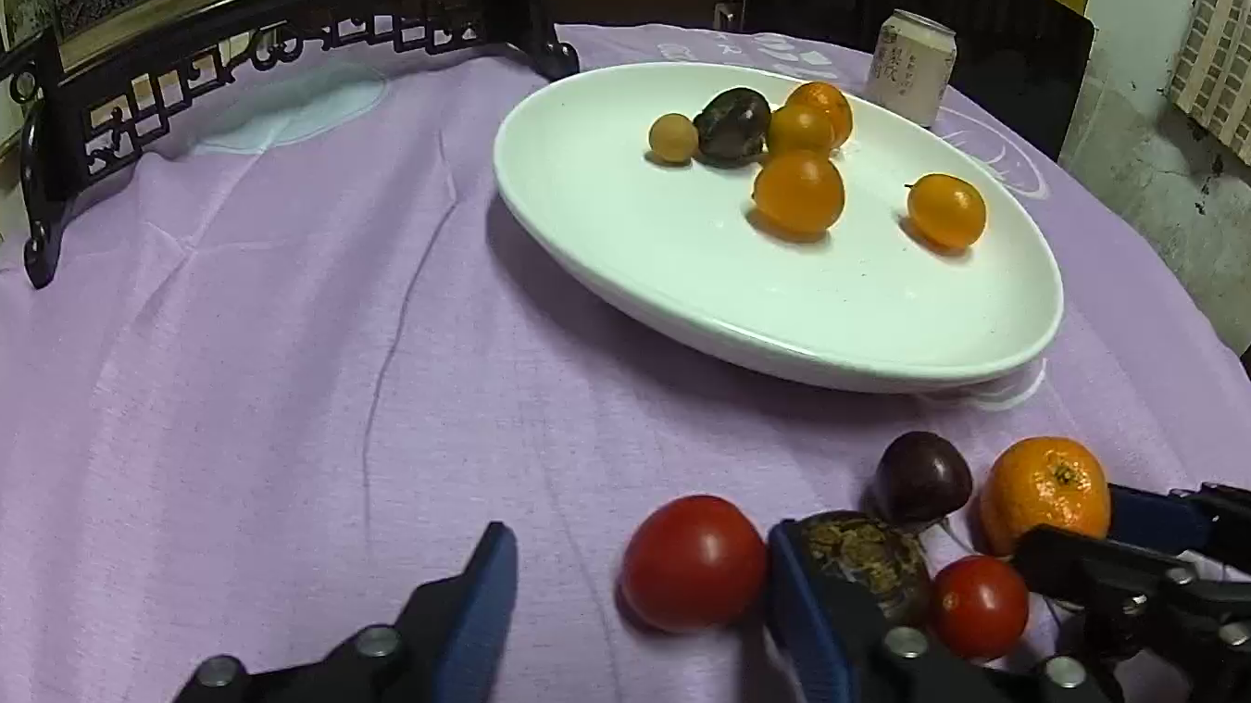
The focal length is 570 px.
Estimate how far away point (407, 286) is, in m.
0.192
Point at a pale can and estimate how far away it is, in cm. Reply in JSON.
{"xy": [914, 60], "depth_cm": 34.7}
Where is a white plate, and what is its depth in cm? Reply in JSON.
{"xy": [862, 310], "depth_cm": 20.4}
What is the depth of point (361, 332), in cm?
17.6
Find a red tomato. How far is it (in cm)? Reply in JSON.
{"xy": [693, 561], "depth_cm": 11.2}
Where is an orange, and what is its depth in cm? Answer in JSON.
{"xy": [1043, 483], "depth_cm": 13.0}
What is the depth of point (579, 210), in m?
0.221
